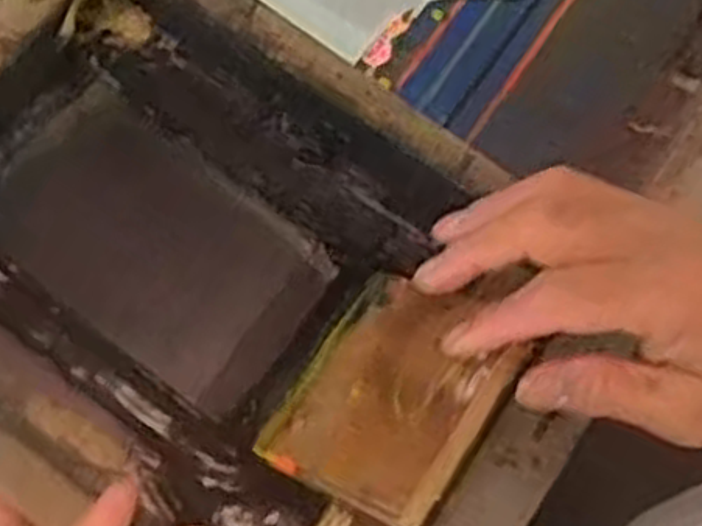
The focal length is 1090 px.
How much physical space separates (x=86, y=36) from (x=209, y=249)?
0.126m

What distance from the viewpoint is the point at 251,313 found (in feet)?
1.747

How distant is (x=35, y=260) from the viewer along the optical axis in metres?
0.527

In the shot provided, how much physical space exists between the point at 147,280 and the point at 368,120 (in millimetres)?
135

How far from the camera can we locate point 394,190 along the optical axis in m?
0.545

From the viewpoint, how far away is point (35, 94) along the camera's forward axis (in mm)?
531

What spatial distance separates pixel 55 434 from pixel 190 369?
7.4cm

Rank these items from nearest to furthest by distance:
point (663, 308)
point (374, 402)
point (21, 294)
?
point (663, 308)
point (374, 402)
point (21, 294)

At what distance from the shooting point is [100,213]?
1.755 ft

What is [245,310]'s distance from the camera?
0.533 m

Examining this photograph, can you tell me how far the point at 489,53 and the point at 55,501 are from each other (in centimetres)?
32.6

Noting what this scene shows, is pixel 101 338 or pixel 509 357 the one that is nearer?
pixel 509 357

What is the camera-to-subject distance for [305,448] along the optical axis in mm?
463

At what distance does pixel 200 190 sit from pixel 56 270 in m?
0.080

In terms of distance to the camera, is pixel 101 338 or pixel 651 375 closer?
pixel 651 375

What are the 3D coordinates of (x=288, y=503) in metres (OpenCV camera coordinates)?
(-0.028, 0.108, 0.488)

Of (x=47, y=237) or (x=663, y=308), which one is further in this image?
(x=47, y=237)

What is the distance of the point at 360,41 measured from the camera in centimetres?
57.4

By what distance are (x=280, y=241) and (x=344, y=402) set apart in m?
0.103

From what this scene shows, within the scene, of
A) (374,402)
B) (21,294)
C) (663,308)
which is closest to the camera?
(663,308)

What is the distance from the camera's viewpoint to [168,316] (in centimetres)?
53.4

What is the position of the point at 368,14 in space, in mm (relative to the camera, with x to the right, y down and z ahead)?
(9, -132, 580)

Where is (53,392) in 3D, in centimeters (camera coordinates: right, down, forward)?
(-13.6, 6.0, 49.4)
